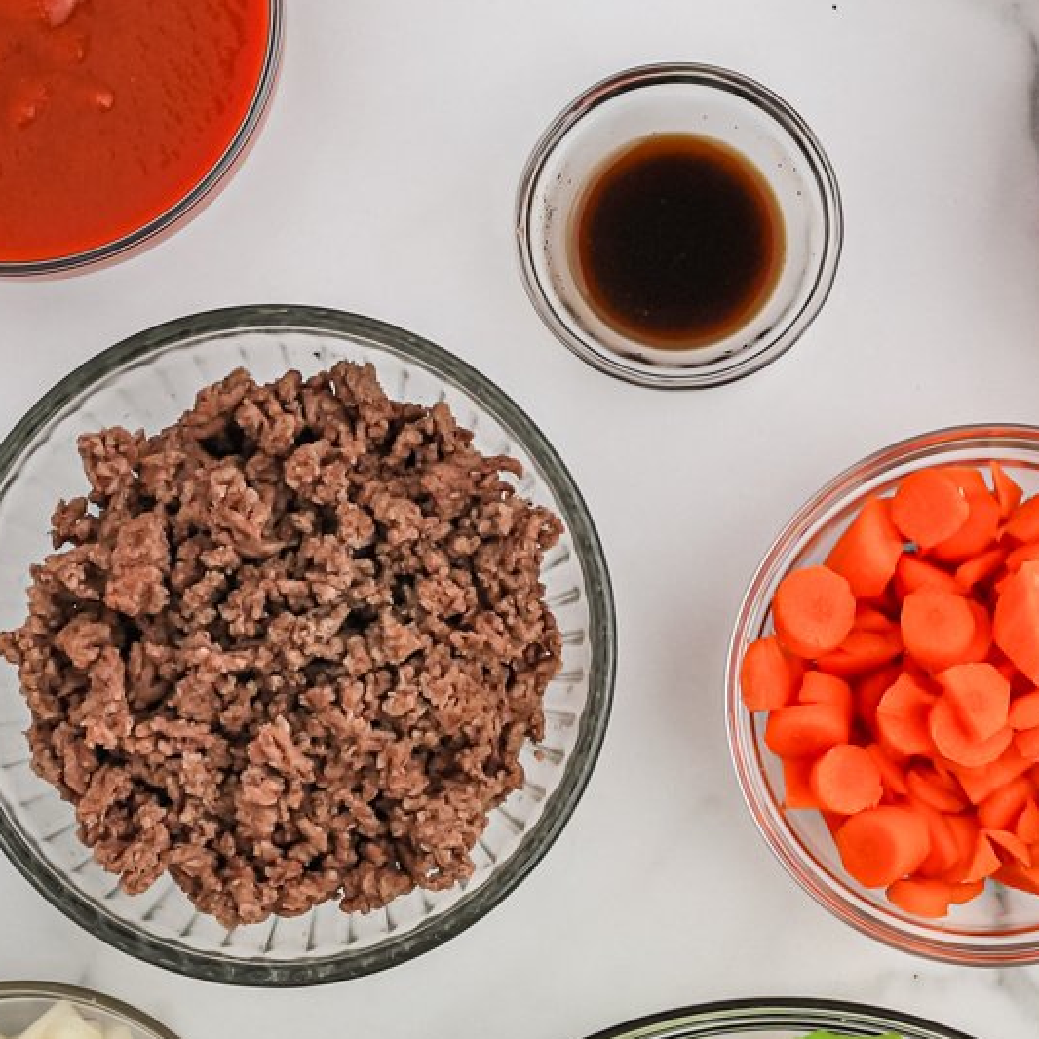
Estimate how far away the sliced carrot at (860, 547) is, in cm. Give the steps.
Edges: (888, 501), (837, 573)
Real size ≈ 2.0 cm
Size in pixels = sqrt((888 - 837)^2 + (573 - 501)^2) = 88 px
Focal length ≈ 4380 px
Distance from the camera = focal length * real size / size in pixels = 4380 * 2.0 / 88 = 99.5 cm
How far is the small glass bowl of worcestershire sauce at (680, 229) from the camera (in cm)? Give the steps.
Edges: (516, 227), (843, 227)
Real size ≈ 7.9 cm
Size in pixels = 843 - 516 = 327 px
Distance from the camera = focal length * real size / size in pixels = 4380 * 7.9 / 327 = 105.8 cm
